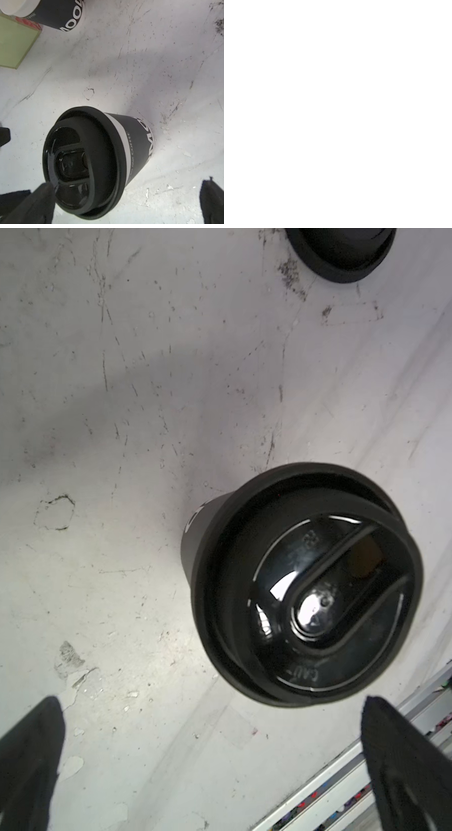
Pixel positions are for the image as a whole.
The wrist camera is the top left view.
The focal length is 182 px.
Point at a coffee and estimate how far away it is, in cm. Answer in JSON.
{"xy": [93, 154], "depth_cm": 13.5}
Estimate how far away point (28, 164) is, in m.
0.366
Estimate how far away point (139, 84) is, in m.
0.265
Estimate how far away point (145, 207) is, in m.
0.244
